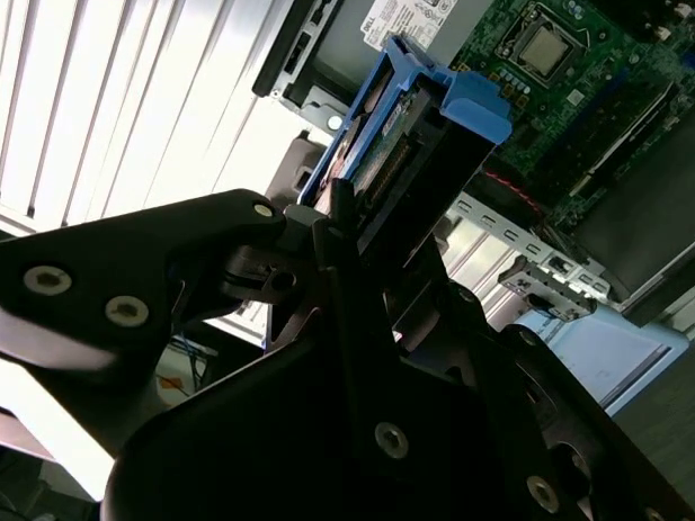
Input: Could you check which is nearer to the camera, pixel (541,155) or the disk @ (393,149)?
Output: It's the disk @ (393,149).
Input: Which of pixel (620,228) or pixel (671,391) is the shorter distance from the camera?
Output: It's pixel (620,228).
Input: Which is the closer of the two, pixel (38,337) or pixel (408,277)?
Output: The closer one is pixel (38,337).
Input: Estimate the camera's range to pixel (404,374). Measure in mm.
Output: The camera is 84 mm from pixel (404,374).
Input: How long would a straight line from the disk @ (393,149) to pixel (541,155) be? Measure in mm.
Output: 377 mm or so.
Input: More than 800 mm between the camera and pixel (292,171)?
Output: no
